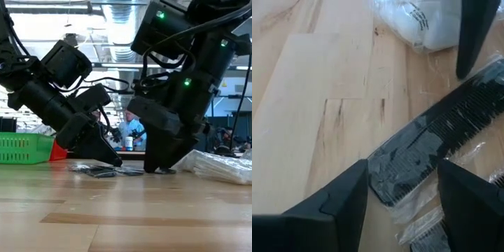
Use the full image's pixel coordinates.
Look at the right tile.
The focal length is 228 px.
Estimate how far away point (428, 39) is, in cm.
15.6
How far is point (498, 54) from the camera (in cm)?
16.4
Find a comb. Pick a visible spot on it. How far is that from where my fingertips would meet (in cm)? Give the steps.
Where the fingertips would meet: at (406, 167), depth ≈ 11.0 cm
Comb: at (454, 122), depth ≈ 13.3 cm
Ahead = object depth − fingertip depth = 13.3 − 11.0 = 2.3 cm
Right of the fingertips ≈ 3.0 cm
Down from the fingertips ≈ -2.2 cm
Straight-line distance = √(ahead² + right² + down²) = √(2.3² + 3.0² + (-2.2)²) = 4.4 cm
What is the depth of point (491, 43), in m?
0.172
